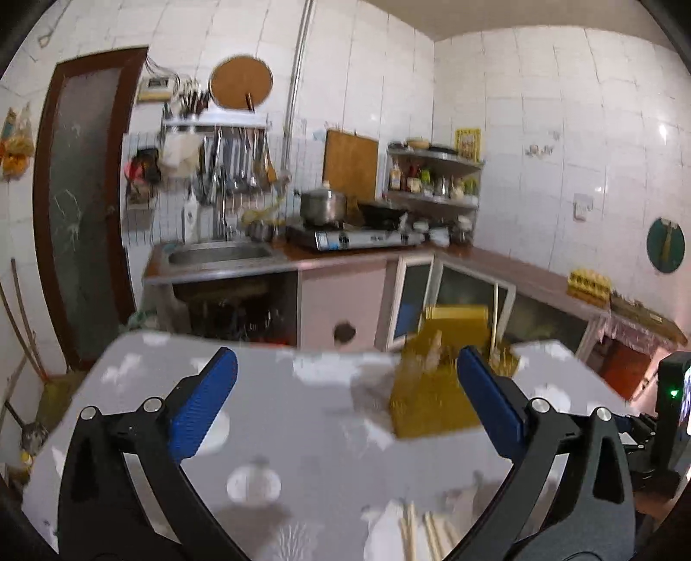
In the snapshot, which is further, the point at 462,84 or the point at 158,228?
the point at 462,84

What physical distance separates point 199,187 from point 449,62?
230.4 cm

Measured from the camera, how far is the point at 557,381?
402mm

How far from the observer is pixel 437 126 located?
6.578 feet

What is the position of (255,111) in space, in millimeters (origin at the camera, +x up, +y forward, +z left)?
(916, 1237, 505)

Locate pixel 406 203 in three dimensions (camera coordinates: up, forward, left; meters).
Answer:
(0.582, 2.071, -0.496)

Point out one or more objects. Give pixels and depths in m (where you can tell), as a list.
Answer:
- thin stick (496,311)
- gas stove (354,237): 1.269 m
- desk (281,432): 0.301 m
- lidded pot (323,207): 1.269 m
- steel sink (218,255): 1.027 m

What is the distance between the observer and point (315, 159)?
155.5 centimetres

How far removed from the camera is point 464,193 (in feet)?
6.019

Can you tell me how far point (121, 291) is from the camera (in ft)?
3.585

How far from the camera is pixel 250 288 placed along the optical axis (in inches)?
41.40

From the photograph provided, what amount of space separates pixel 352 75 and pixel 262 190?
105.4 centimetres

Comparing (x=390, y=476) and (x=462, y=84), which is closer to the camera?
(x=390, y=476)

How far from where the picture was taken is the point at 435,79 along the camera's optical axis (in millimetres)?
1886

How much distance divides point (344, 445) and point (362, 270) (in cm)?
107.1

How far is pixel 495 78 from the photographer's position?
142.7cm

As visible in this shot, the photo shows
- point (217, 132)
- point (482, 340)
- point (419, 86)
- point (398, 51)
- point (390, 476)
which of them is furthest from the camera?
point (419, 86)

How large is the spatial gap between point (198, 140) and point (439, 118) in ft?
6.415
